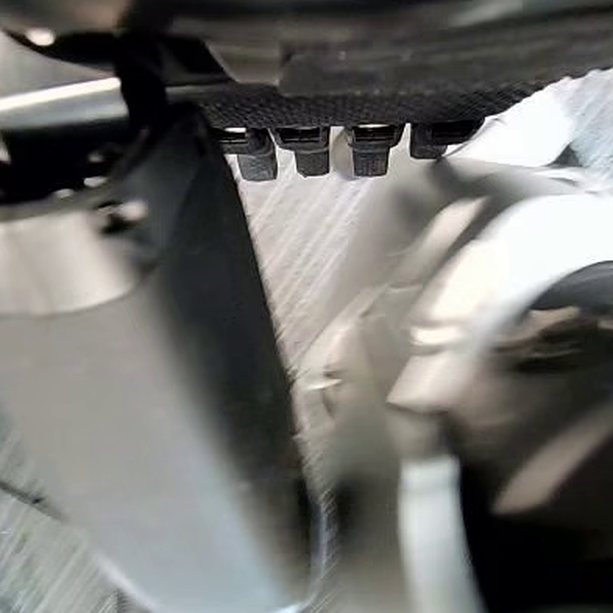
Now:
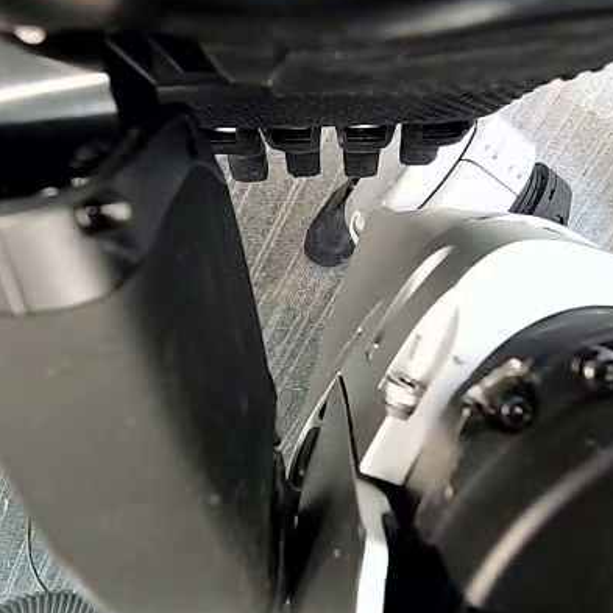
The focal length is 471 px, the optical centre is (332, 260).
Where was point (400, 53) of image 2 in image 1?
on the gripper
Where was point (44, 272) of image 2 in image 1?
moved
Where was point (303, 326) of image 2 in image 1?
hidden
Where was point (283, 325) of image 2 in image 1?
hidden
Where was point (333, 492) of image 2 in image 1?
on the gripper
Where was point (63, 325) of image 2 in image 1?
moved
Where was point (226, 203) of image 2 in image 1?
on the gripper
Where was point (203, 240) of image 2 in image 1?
on the gripper
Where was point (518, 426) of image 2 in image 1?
on the gripper
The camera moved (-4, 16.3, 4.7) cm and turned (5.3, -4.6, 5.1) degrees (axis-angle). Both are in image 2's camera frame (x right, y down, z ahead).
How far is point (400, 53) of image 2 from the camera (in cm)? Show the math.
In image 1: it moves with the camera, so can't triangulate
Depth ~ 5.2 cm
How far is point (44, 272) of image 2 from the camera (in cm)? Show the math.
In image 1: it moved, so can't triangulate
Depth ~ 4.4 cm
